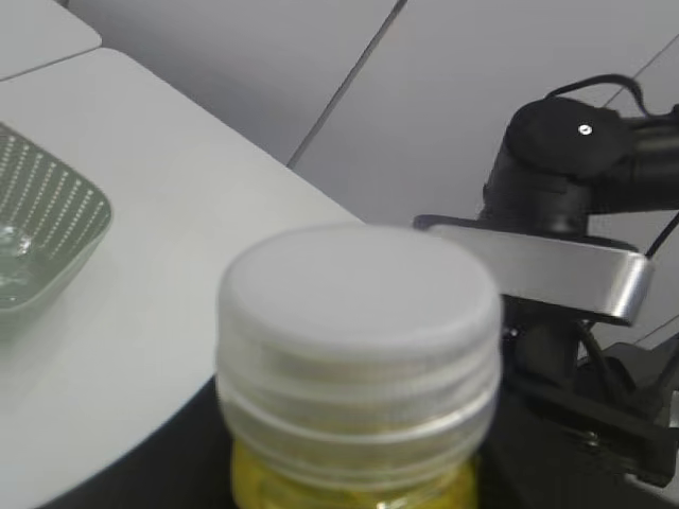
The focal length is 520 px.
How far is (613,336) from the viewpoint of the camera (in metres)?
1.01

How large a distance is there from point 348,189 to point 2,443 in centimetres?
62.3

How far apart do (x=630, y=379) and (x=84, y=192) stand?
464 mm

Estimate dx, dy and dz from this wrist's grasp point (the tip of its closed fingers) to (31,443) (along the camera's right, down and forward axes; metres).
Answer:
(-0.199, 0.100, 0.216)

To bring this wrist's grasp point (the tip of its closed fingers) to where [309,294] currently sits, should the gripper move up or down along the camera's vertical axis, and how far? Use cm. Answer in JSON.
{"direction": "up", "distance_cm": 2.3}

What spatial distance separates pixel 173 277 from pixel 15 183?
0.15 m

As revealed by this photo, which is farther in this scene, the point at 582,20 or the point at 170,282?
the point at 582,20

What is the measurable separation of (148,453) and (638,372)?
47.0 centimetres

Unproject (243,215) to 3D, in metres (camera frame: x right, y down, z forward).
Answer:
(-0.115, -0.026, 0.622)

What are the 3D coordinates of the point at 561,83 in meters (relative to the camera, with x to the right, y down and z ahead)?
(0.323, -0.225, 0.766)

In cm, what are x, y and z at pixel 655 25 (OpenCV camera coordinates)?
(43.5, -29.2, 72.6)

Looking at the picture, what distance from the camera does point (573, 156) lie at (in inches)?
10.45

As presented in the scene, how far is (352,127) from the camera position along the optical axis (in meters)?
0.81

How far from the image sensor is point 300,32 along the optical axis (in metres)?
0.74

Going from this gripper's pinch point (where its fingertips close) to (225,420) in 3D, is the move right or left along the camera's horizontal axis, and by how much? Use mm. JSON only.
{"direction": "left", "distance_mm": 20}

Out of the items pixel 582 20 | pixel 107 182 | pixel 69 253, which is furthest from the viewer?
pixel 582 20

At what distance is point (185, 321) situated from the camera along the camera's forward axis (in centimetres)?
46.9

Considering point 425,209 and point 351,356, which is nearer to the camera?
point 351,356

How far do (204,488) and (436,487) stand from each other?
0.102ft

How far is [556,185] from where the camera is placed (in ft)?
0.89

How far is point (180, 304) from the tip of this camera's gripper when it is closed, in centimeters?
39.0

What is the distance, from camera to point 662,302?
38.26 inches

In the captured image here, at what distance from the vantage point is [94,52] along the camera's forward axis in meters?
0.67

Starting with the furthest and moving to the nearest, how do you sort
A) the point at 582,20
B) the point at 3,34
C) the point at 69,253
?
the point at 582,20 > the point at 3,34 > the point at 69,253

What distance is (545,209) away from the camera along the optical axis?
0.881 ft

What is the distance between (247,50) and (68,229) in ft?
1.48

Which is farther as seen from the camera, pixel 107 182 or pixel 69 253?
pixel 107 182
